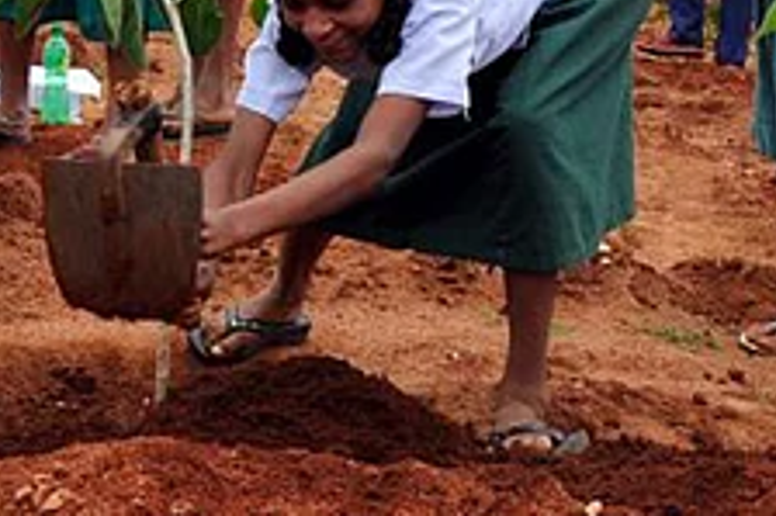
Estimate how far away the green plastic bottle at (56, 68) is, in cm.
577.0
